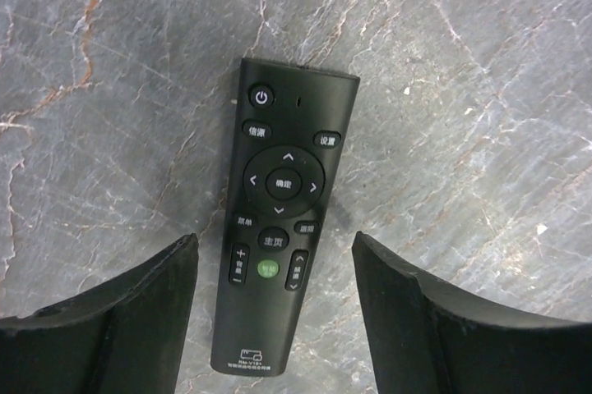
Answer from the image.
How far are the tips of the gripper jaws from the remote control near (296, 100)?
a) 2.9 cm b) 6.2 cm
b
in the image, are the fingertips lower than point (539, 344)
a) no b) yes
a
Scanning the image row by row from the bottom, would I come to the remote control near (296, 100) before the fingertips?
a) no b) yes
a
